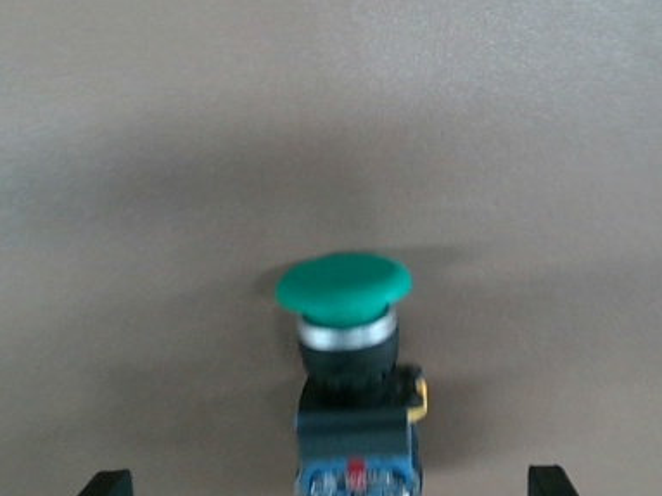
<question>Tell me how far into the scene the button sits, measured from the camera. Answer in m.</question>
<answer>0.191 meters</answer>
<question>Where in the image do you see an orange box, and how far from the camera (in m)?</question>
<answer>not in view</answer>
